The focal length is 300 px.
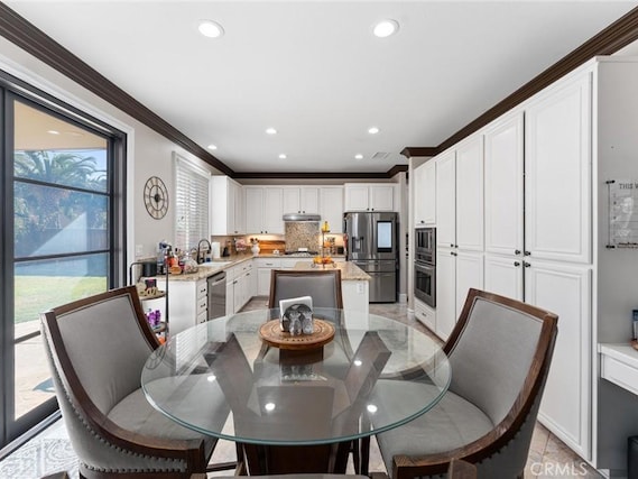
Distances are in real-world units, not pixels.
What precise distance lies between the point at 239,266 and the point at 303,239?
2.08m

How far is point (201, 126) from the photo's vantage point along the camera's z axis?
11.7 feet

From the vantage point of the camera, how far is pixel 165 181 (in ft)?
11.6

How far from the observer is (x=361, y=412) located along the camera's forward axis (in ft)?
3.37

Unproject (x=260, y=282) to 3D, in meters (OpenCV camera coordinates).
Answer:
(-1.18, 0.85, 6.02)

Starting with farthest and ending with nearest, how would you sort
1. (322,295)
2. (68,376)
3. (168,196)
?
1. (168,196)
2. (322,295)
3. (68,376)

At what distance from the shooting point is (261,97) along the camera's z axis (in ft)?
9.08

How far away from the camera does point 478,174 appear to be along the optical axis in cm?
282

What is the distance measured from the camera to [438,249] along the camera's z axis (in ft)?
12.1

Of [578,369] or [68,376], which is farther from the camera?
[578,369]

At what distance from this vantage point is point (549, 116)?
1918mm

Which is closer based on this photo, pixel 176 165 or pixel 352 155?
pixel 176 165

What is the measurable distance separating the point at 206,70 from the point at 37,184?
4.77 ft

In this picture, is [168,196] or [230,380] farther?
[168,196]

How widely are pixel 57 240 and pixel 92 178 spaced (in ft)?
2.16

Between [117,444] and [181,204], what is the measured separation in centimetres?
341

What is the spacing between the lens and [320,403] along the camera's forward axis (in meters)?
1.06

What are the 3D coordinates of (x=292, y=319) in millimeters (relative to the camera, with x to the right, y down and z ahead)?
(-139, 406, 1533)

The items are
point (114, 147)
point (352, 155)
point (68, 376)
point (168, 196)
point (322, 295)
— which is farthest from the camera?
point (352, 155)

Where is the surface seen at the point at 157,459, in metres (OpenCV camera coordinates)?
(-0.58, 0.78, 1.07)

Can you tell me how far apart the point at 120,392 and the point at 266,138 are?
3361mm

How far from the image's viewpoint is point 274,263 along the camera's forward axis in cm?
605

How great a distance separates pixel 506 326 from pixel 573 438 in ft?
3.54
